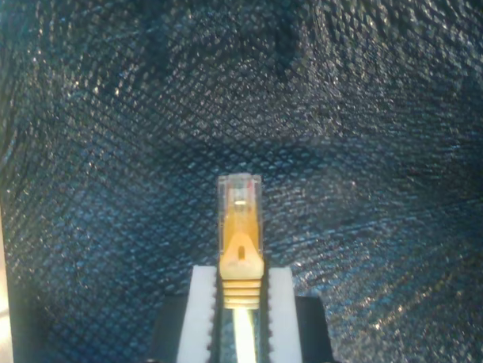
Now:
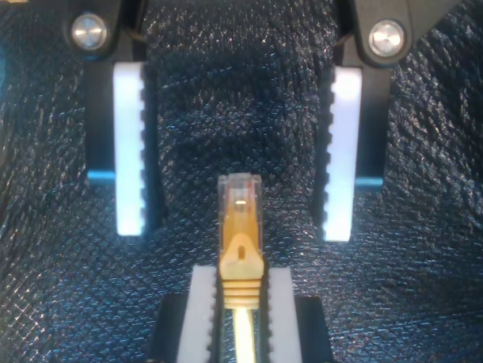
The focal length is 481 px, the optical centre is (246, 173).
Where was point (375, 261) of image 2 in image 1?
[399, 151]
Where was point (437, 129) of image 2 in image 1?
[455, 12]
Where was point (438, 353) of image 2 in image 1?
[467, 236]
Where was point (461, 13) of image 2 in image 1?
out of view
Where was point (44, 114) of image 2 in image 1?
[44, 22]
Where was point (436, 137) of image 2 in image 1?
[455, 21]
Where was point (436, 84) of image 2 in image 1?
out of view
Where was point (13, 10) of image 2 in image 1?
out of view
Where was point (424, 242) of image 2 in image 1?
[448, 129]
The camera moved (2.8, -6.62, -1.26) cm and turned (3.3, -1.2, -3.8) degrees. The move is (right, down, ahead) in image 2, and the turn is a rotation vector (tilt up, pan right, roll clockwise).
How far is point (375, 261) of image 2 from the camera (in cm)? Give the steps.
Match in image 1: (399, 151)
Lens distortion: small
Without the rotation = (399, 151) rotated by (-3.3, 1.2, 3.8) degrees = (410, 189)
Disparity in y = 189 - 261 = -72 px
Pixels from centre = 189 - 173 = 16 px
Depth = (focal length * move down - pixels from centre * move ahead) / disparity = (481 * (-6.62) - 16 * (-1.26)) / (-72) = (-3184.22 - (-20.16)) / (-72) = -3164.06 / (-72) = 43.9 cm
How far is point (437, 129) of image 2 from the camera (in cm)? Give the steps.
Match in image 1: (455, 12)
Lens distortion: small
Without the rotation = (455, 12) rotated by (-3.3, 1.2, 3.8) degrees = (473, 55)
Disparity in y = 55 - 129 = -74 px
Pixels from centre = 55 - 173 = -118 px
Depth = (focal length * move down - pixels from centre * move ahead) / disparity = (481 * (-6.62) - (-118) * (-1.26)) / (-74) = (-3184.22 - 148.68) / (-74) = -3332.9 / (-74) = 45.0 cm
